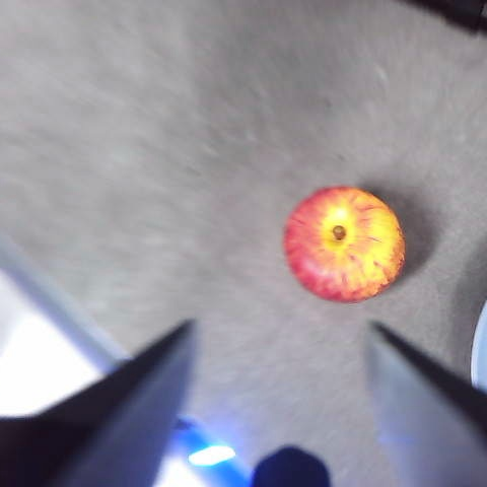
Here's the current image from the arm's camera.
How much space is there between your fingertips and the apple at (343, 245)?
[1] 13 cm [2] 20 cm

[1]

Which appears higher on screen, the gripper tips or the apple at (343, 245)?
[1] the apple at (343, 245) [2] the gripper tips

[1]

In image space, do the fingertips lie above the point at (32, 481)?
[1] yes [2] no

[1]

